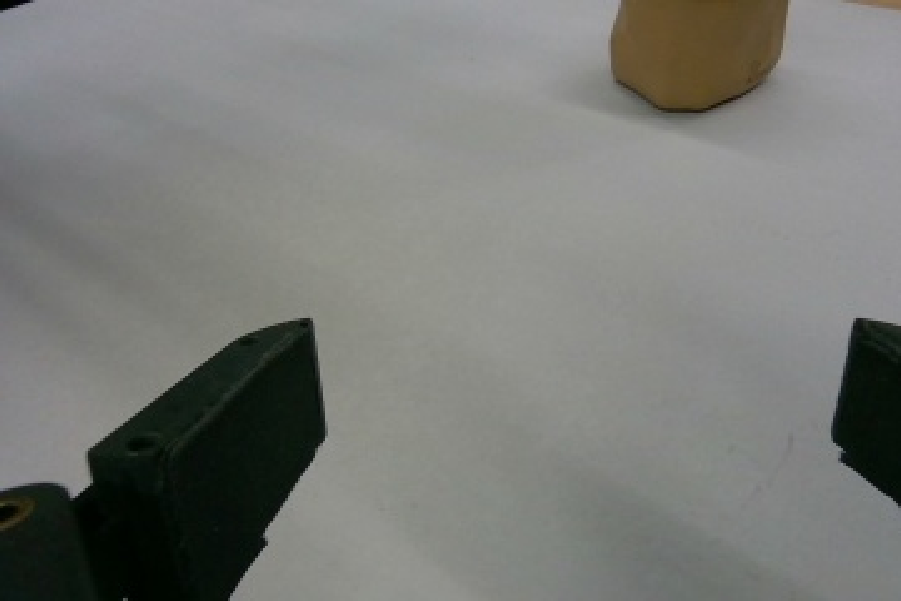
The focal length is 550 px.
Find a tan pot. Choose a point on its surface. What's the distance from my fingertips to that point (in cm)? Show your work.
Where the fingertips would meet: pixel (570, 331), depth ≈ 11.2 cm
Tan pot: pixel (694, 48), depth ≈ 23.8 cm
Ahead = object depth - fingertip depth = 23.8 - 11.2 = 12.6 cm
Right of the fingertips ≈ 6.5 cm
Down from the fingertips ≈ -11.7 cm
Straight-line distance = √(ahead² + right² + down²) = √(12.6² + 6.5² + (-11.7)²) = 18.4 cm
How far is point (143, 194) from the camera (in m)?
0.248
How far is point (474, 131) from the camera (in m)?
0.266
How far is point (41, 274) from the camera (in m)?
0.216
